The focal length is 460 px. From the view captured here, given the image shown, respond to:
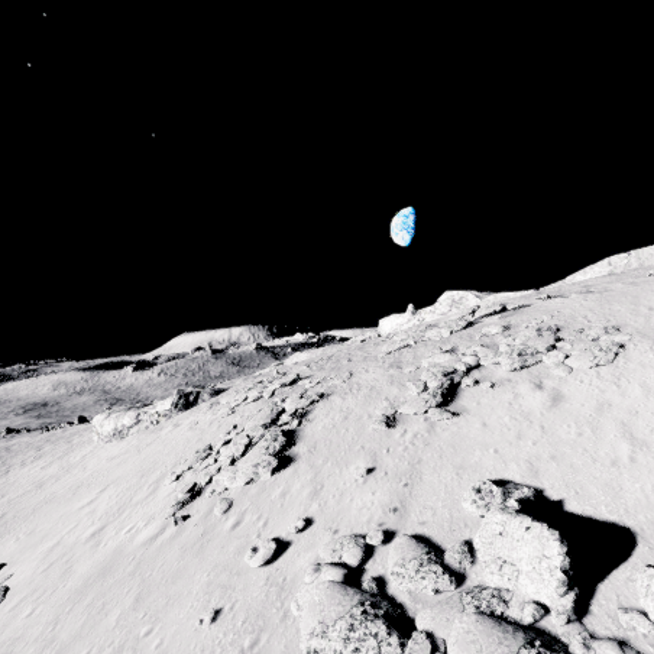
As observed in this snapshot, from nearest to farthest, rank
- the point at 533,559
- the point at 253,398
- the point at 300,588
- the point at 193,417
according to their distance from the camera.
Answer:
the point at 533,559 → the point at 300,588 → the point at 253,398 → the point at 193,417

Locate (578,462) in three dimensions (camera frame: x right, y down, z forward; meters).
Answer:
(6.98, 3.77, 12.40)

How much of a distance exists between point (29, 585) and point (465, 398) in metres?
17.8

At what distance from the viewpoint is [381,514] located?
13488 millimetres

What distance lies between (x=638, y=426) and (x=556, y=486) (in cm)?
328

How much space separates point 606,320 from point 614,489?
32.9 ft

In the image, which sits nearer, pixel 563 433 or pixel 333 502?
pixel 563 433

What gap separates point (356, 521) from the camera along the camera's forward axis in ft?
44.7

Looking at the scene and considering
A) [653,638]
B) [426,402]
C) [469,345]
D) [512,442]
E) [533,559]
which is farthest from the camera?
[469,345]

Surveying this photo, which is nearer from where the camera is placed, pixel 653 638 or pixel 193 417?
pixel 653 638

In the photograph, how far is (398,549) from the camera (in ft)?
38.3

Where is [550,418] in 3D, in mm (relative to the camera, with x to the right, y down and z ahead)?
(7253, 2995, 14479)

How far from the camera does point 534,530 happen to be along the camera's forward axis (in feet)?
32.2

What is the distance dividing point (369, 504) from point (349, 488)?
1.20 metres

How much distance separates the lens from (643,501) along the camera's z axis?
10.5 metres

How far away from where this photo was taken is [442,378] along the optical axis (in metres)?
19.0

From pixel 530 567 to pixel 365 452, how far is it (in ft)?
25.3

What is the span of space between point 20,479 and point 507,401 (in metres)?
37.6

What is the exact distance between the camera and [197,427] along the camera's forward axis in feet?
98.2

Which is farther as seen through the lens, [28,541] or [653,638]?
[28,541]

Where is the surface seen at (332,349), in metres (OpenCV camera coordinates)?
(0.67, 2.12, 42.47)

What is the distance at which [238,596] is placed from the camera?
12736 millimetres

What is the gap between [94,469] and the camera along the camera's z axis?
105ft
